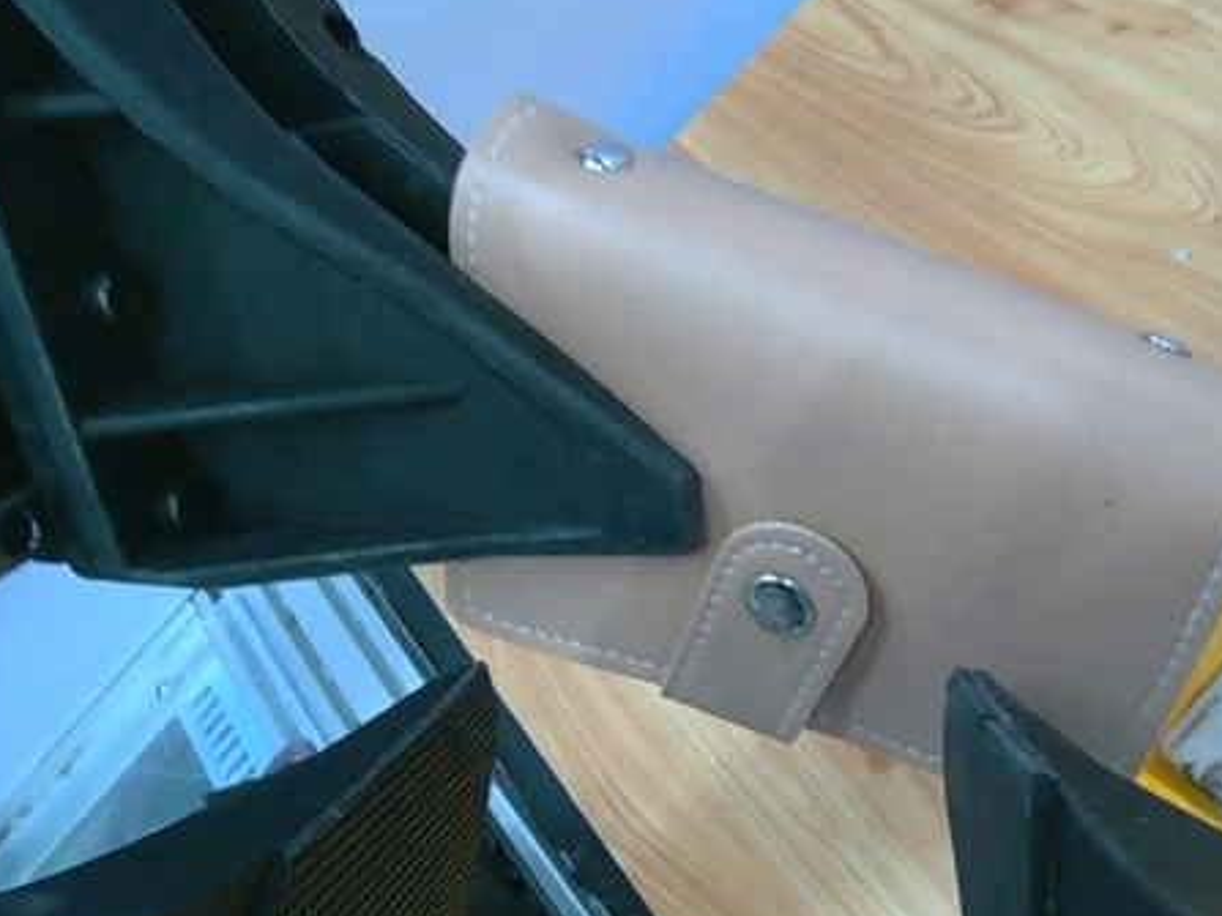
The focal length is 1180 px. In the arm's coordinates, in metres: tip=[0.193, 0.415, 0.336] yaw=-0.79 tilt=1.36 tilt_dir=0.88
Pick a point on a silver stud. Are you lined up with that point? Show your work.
Silver stud: at (780, 602)
Where the gripper would land if it went straight down: (773, 739)
Gap right in the picture ≈ 0.008 m
Gap up in the picture ≈ 0.013 m
Picture right, in the arm's axes = (cos(yaw), sin(yaw)) = (cos(-0.79), sin(-0.79)) = (0.704, -0.710)
Picture up, in the arm's axes = (-sin(yaw), cos(yaw)) = (0.710, 0.704)
Move = gap right × picture right + gap up × picture up = 0.008 × (0.704, -0.710) + 0.013 × (0.710, 0.704) = (0.015, 0.003) m
New position = tip + move = (0.193, 0.415) + (0.015, 0.003) = (0.208, 0.418) m
Distance to move = √(0.015² + 0.003²) = 0.015 m
Lined up (within 0.02 m)? 0.015 < 0.02, so yes
